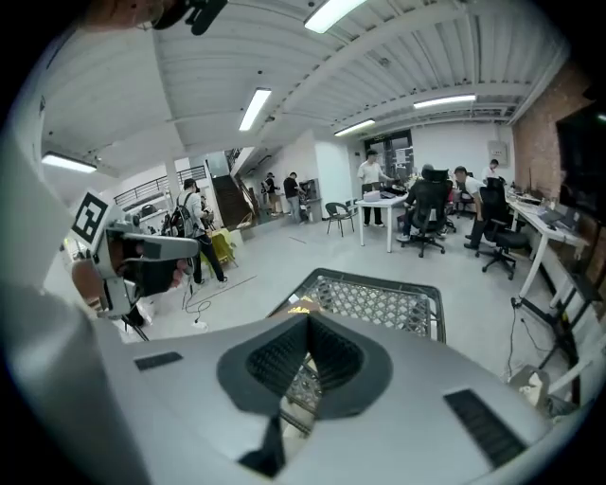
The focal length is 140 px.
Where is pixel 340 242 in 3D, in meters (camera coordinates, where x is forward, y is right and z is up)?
(2.618, 0.590, -0.048)

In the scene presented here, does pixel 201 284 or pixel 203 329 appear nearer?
pixel 203 329

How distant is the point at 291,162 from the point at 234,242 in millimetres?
3137

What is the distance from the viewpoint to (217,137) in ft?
8.82

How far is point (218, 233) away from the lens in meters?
2.03

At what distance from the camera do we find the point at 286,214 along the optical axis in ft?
15.43

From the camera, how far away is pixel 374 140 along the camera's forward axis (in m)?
4.29

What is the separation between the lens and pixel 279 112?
2204 mm

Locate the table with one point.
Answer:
(379, 304)

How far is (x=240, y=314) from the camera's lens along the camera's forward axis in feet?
4.38

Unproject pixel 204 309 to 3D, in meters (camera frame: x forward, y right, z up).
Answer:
(1.427, -1.284, -0.852)

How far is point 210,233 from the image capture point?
2.04 meters

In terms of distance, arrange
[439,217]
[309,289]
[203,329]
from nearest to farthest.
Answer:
[309,289], [203,329], [439,217]

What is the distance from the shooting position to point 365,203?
6.438 feet

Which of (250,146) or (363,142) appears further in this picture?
(363,142)

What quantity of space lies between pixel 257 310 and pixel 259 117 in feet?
11.75

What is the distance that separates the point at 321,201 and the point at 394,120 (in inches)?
125.47

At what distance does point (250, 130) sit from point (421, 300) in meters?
4.28
